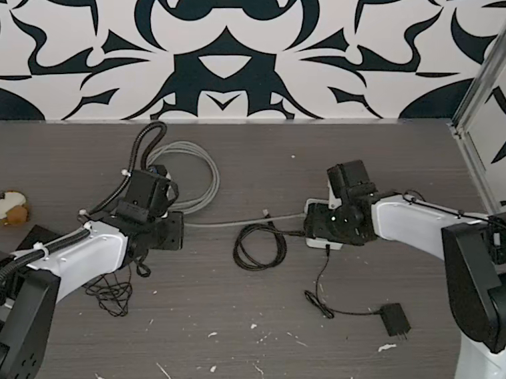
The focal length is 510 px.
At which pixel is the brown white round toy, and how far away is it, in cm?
(11, 209), 104.4 cm
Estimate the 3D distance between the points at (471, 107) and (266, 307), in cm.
73.6
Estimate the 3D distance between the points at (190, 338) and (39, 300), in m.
0.473
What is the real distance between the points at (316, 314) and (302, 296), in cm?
4.1
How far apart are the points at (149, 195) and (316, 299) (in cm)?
39.3
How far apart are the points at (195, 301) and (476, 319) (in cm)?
51.0
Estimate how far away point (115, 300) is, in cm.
93.5
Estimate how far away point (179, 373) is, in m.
0.864
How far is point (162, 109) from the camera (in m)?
1.267
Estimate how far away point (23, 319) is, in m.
0.483
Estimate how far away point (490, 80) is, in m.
1.167
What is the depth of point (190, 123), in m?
1.269
